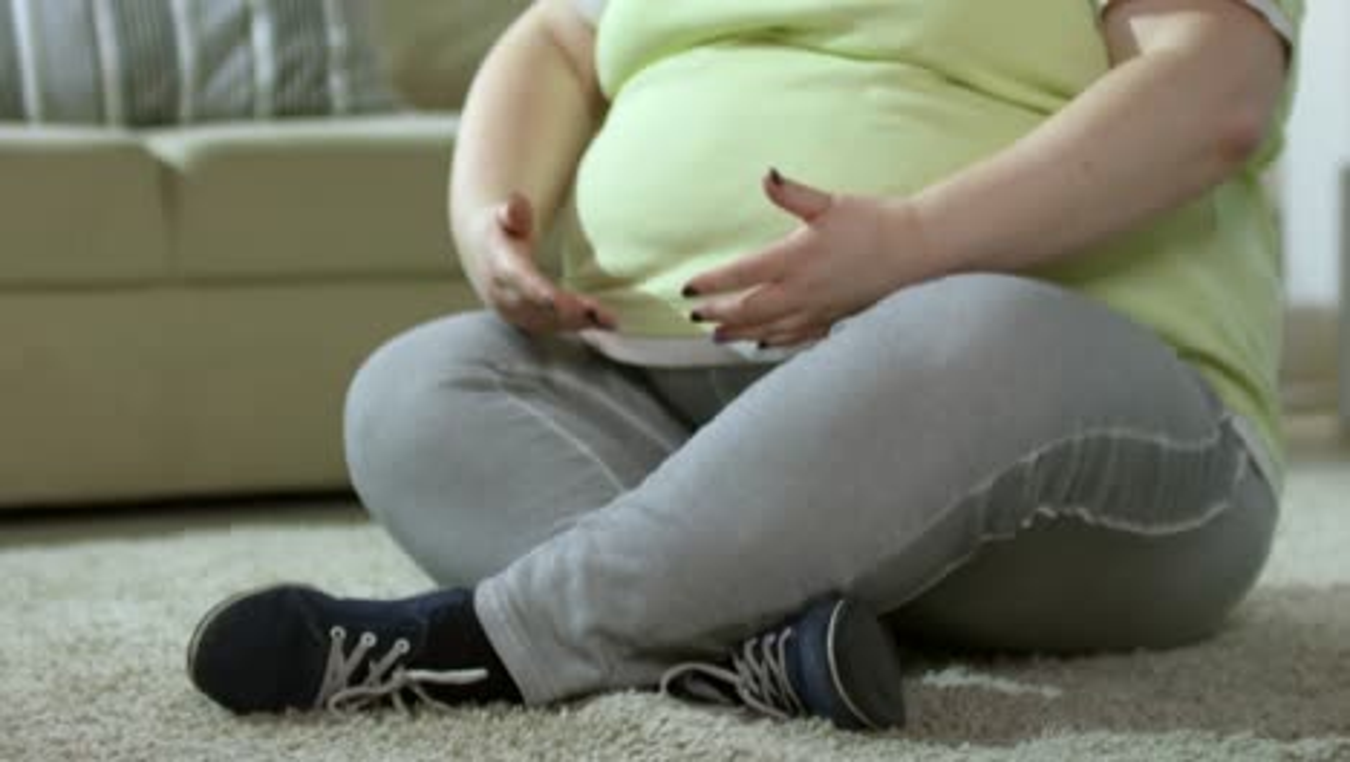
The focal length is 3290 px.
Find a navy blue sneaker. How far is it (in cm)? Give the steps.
Pixel: (344, 653)
Edges: (188, 650), (494, 653)
Size in the image = sqrt((494 - 188)^2 + (653 - 650)^2) = 306 px
Actual size ≈ 22.9 cm
Depth = focal length * actual size / size in the image = 3290 * 22.9 / 306 = 246.2 cm
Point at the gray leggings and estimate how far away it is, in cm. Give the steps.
Pixel: (814, 483)
Edges: (356, 483), (1264, 483)
Size in the image = 1264 - 356 = 908 px
Actual size ≈ 68.3 cm
Depth = focal length * actual size / size in the image = 3290 * 68.3 / 908 = 247.5 cm
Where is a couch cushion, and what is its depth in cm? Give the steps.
Pixel: (310, 197)
Edges: (174, 200), (445, 194)
Size in the image = sqrt((445 - 174)^2 + (200 - 194)^2) = 271 px
Actual size ≈ 33.9 cm
Depth = focal length * actual size / size in the image = 3290 * 33.9 / 271 = 411.6 cm
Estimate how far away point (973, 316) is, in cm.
243.6
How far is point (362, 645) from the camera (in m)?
2.47
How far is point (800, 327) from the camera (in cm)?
255.0
